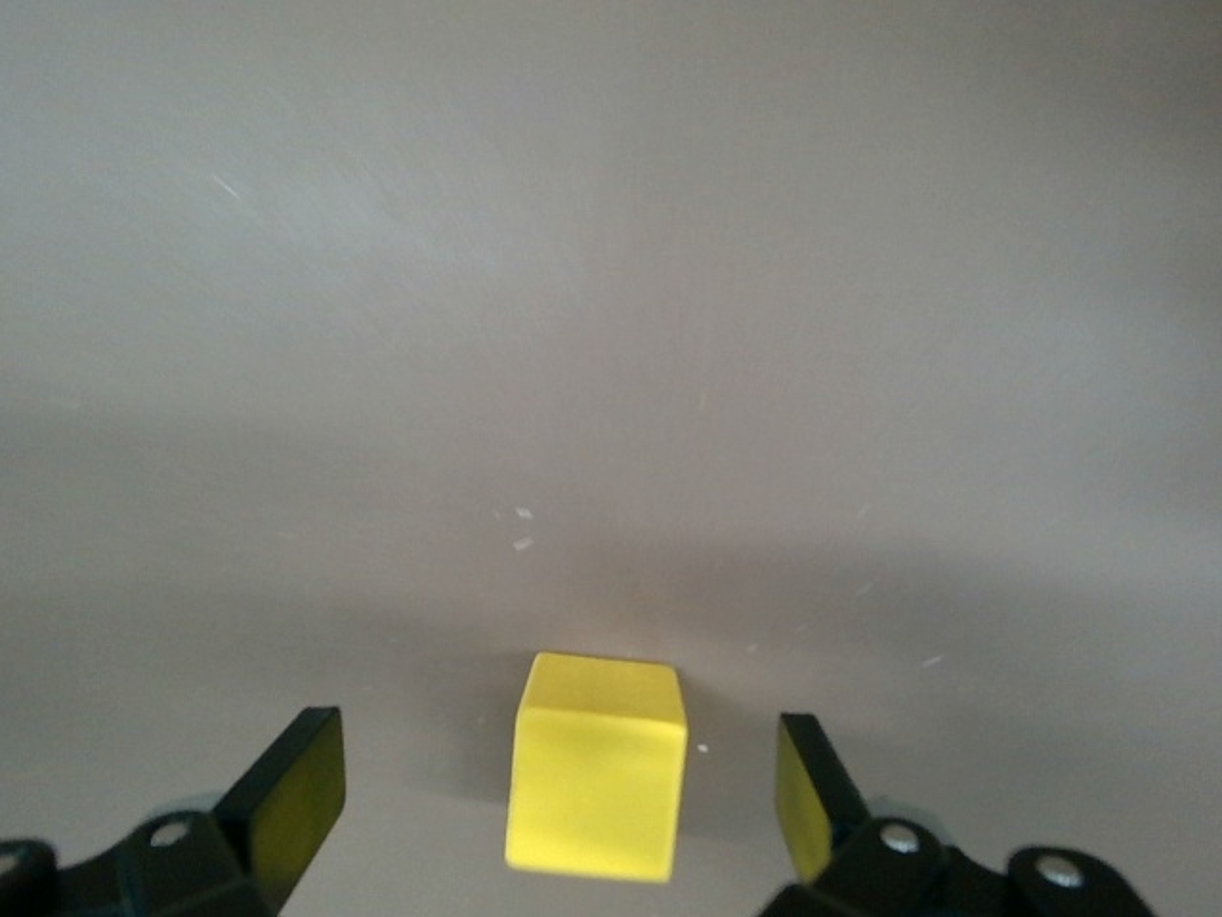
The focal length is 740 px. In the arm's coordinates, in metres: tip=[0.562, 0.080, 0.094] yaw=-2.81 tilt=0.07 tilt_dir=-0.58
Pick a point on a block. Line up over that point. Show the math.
Block: pixel (600, 734)
Going straight down, the gripper lands at: (593, 619)
Error right in the image ~ 0.005 m
Error up in the image ~ -0.019 m
Image right, in the arm's axes = (cos(yaw), sin(yaw)) = (cos(-2.81), sin(-2.81)) = (-0.946, -0.326)
Image up, in the arm's axes = (-sin(yaw), cos(yaw)) = (0.326, -0.946)
Move = error right * image right + error up * image up = 0.005 * (-0.946, -0.326) + (-0.019) * (0.326, -0.946) = (-0.011, 0.016) m
New position = tip + move = (0.562, 0.080) + (-0.011, 0.016) = (0.551, 0.096) m
Distance to move = sqrt((-0.011)**2 + 0.016**2) = 0.019 m
Already lined up (within 0.02 m)? 0.019 < 0.02, so yes
